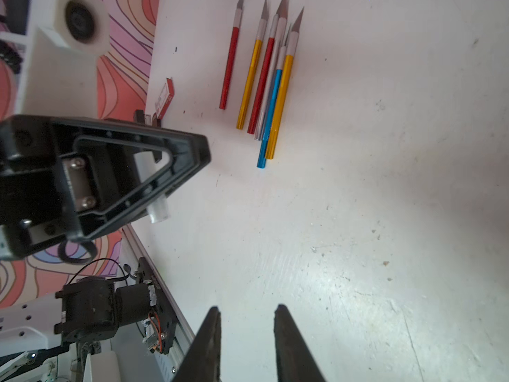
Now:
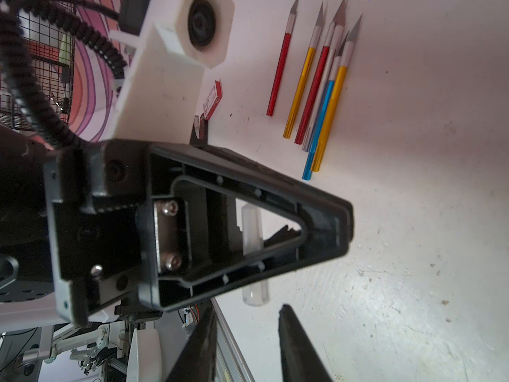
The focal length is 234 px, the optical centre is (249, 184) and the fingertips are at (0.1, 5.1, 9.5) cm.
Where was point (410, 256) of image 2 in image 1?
[354, 226]
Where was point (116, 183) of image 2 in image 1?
[26, 147]
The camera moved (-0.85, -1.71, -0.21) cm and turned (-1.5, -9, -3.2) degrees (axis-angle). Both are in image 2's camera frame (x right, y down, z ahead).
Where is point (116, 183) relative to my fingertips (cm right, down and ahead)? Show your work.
In image 1: (26, 147)
Lens distortion: small
With the camera's turn undone = (26, 147) rotated by (1.5, 9, 3.2) degrees = (89, 135)
Disparity in y = 135 - 183 = -48 px
Pixels from centre = 135 - 184 = -49 px
Depth = (focal length * move down - pixels from centre * move ahead) / disparity = (234 * (-1.71) - (-49) * (-0.21)) / (-48) = (-400.14 - 10.29) / (-48) = -410.43 / (-48) = 8.6 cm
Right of the camera = (x - centre x) * depth / focal length = (116 - 249) * 8.6 / 234 = -4.9 cm
Down from the camera = (y - centre y) * depth / focal length = (183 - 184) * 8.6 / 234 = 0.0 cm
From the fingertips = (right, down, depth) - fingertips = (-4.9, 0.0, 8.6) - (0.1, 5.1, 9.5) = (-5.0, -5.1, -0.9) cm
If I closed now, would that point be between the fingertips? no
